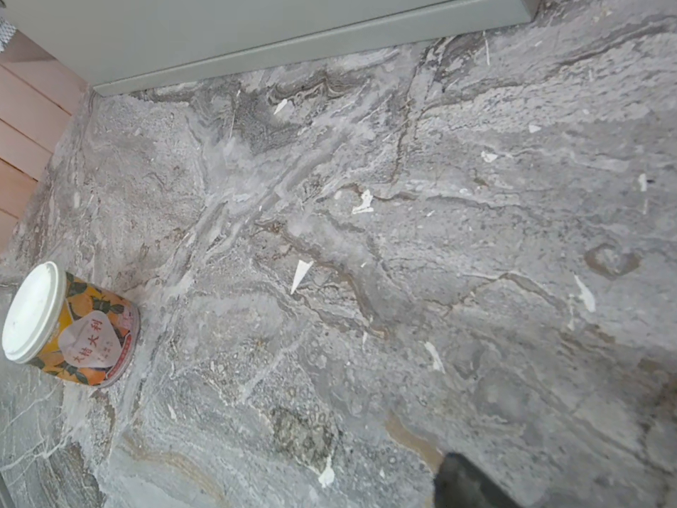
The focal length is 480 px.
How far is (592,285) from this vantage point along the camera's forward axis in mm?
196

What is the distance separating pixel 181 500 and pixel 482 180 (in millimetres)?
211

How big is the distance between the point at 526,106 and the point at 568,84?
1.6cm

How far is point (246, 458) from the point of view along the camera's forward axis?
0.786ft

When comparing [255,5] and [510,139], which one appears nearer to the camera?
[510,139]

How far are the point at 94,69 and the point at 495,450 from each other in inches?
21.41

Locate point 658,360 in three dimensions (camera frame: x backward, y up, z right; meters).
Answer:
(-0.179, -0.028, 0.091)

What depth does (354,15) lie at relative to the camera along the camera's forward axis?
283mm

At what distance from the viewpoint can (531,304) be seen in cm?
20.3

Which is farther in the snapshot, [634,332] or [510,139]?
[510,139]

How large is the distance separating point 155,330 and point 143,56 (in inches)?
10.53

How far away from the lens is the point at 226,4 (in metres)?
0.309

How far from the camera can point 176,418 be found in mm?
274

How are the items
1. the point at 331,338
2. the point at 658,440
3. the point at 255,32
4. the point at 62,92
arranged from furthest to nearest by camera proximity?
the point at 62,92 > the point at 255,32 > the point at 331,338 > the point at 658,440

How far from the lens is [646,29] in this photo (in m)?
0.221

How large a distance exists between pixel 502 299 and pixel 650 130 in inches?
2.99

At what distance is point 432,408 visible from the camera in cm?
20.6

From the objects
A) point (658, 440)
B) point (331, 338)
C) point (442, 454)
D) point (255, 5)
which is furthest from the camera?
point (255, 5)

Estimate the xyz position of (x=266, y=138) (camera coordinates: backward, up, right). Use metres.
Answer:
(-0.333, 0.077, -0.053)

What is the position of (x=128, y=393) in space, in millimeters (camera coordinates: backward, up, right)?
(-307, -90, -143)

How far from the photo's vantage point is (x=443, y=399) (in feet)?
0.672

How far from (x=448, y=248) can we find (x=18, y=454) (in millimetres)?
369

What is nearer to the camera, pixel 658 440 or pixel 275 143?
pixel 658 440
